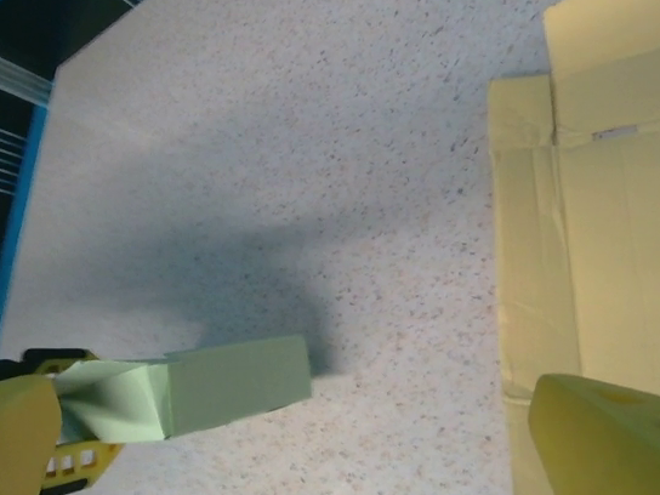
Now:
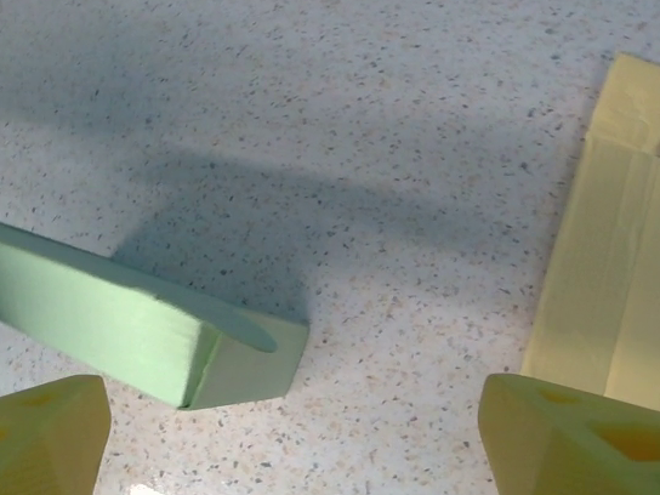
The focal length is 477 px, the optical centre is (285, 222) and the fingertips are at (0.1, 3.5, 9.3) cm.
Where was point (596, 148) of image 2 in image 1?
[500, 158]
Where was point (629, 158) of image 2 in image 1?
[530, 154]
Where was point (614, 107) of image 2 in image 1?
[503, 122]
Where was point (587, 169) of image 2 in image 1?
[499, 175]
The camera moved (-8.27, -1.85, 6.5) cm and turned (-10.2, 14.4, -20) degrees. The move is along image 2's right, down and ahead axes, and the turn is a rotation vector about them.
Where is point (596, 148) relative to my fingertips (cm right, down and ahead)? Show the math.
Match in image 1: (500, 158)
Lens distortion: small
Corrected for the turn = (500, 158) rotated by (10.2, -14.4, 20) degrees = (396, 133)
Disparity in x = 396 - 596 = -200 px
Pixels from centre = 396 - 285 = 111 px
Depth = (focal length * move right - pixels from centre * move ahead) / disparity = (477 * (-8.27) - 111 * 6.5) / (-200) = (-3944.79 - 721.5) / (-200) = -4666.29 / (-200) = 23.3 cm
Right of the camera ≈ 15.4 cm
Down from the camera ≈ -3.6 cm
Offset = (right, down, depth) - fingertips = (15.4, -3.6, 23.3) - (0.1, 3.5, 9.3) = (15.3, -7.1, 14.0) cm
If I closed now, would that point be between the fingertips? no
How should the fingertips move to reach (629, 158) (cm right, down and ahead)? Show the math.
Match in image 1: (530, 154)
Lens distortion: small
Corrected for the turn = (530, 154) rotated by (10.2, -14.4, 20) degrees = (421, 140)
Disparity in x = 421 - 629 = -208 px
Pixels from centre = 421 - 285 = 136 px
Depth = (focal length * move right - pixels from centre * move ahead) / disparity = (477 * (-8.27) - 136 * 6.5) / (-208) = (-3944.79 - 884) / (-208) = -4828.79 / (-208) = 23.2 cm
Right of the camera ≈ 17.0 cm
Down from the camera ≈ -3.1 cm
Offset = (right, down, depth) - fingertips = (17.0, -3.1, 23.2) - (0.1, 3.5, 9.3) = (16.9, -6.6, 13.9) cm
If I closed now, would that point be between the fingertips? no
